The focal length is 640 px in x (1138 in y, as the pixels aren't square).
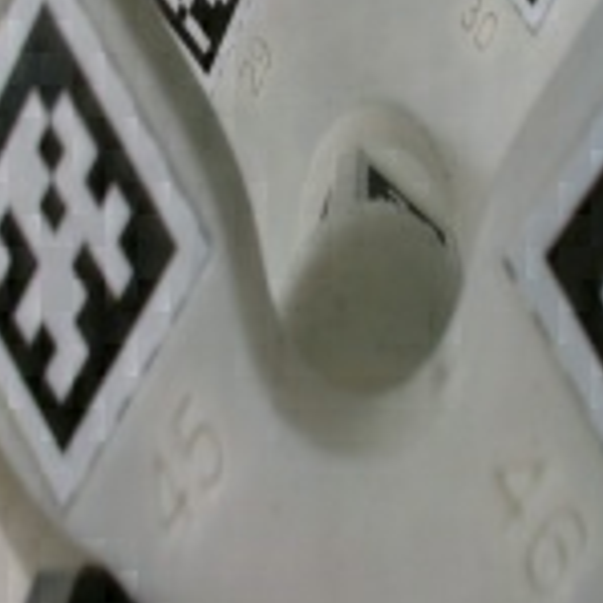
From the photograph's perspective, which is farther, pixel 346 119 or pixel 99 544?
pixel 346 119

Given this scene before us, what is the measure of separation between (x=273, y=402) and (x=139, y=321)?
15 mm

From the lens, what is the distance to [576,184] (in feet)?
0.200

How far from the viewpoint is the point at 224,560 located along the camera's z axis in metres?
0.073

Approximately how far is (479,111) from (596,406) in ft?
0.393

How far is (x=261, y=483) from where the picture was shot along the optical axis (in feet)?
0.232

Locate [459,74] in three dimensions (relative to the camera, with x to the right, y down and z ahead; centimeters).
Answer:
(4.3, -3.5, 17.5)

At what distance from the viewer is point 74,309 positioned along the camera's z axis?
0.227 ft

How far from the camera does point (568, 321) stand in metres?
0.063

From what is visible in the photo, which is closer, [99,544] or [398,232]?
[99,544]

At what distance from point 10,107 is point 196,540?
3.3 centimetres

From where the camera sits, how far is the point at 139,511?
0.239ft

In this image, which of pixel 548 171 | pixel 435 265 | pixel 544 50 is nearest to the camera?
pixel 548 171

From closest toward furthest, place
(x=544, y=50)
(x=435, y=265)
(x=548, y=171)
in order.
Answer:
(x=548, y=171) → (x=435, y=265) → (x=544, y=50)

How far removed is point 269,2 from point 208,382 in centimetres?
11.9

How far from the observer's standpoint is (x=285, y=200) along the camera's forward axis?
0.187 meters

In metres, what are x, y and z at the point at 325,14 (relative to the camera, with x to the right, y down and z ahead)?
(0.007, -0.045, 0.175)

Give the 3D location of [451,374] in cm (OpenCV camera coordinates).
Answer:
(1.6, 0.4, 6.7)

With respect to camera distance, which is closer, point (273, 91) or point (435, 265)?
point (435, 265)

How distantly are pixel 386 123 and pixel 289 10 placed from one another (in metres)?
0.032

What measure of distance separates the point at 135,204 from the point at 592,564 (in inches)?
2.05

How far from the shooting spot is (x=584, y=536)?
6.7 cm

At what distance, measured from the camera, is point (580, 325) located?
2.47 inches
